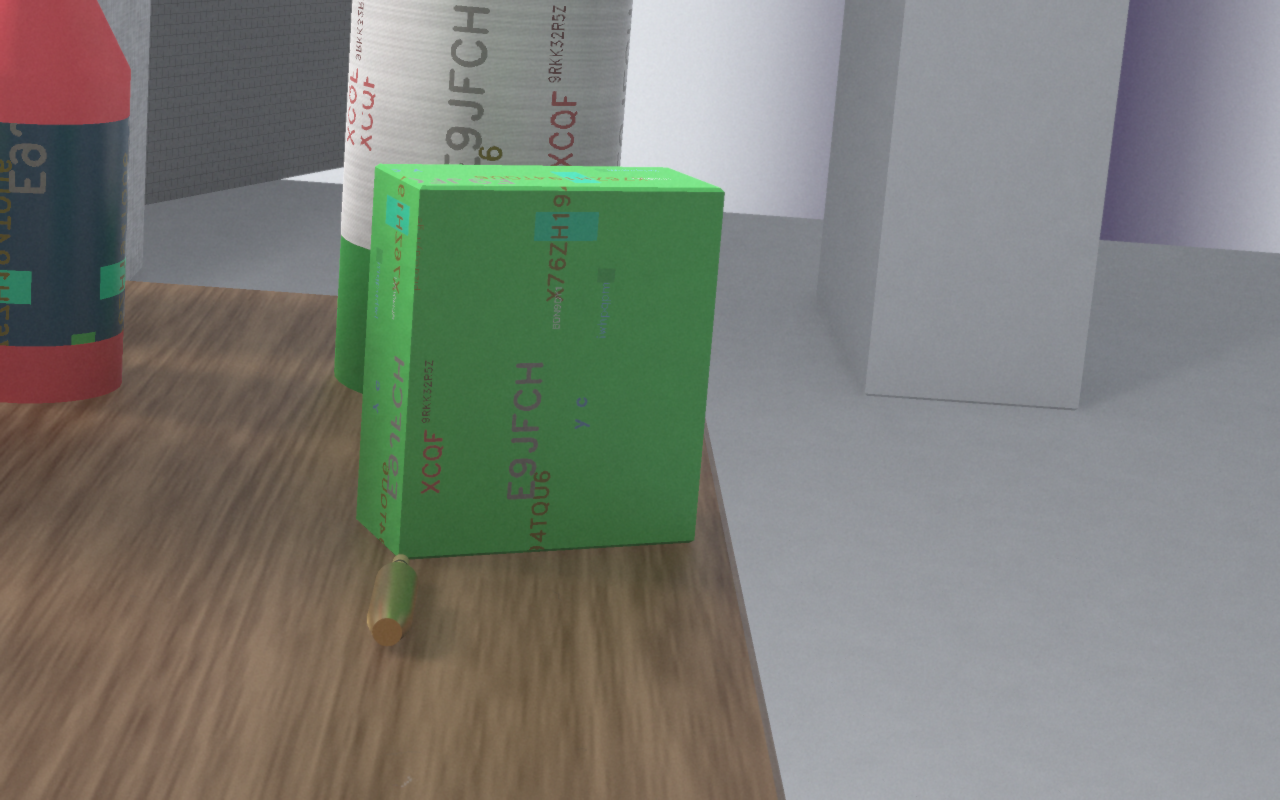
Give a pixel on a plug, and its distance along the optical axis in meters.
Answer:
(393, 601), 0.468 meters

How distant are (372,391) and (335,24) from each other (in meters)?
4.615

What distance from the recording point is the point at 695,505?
548 mm

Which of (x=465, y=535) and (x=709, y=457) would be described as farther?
(x=709, y=457)

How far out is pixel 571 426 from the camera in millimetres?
530

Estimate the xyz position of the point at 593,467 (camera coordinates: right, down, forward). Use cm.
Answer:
(-1.0, 1.5, 53.4)

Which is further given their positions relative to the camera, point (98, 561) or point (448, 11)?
point (448, 11)

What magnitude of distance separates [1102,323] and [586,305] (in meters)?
3.717

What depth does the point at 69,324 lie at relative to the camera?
62.3cm

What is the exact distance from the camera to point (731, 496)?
291.4cm

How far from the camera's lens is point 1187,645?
8.211 ft

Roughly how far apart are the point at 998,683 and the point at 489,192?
1902mm

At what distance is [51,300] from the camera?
2.031 ft

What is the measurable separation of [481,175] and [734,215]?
445.8cm

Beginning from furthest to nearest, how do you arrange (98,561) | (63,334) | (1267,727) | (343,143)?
(343,143), (1267,727), (63,334), (98,561)

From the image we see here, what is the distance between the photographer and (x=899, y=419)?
11.026ft

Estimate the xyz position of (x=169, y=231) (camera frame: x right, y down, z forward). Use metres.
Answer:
(-0.833, -0.298, 4.296)

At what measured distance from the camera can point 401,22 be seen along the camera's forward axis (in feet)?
2.075
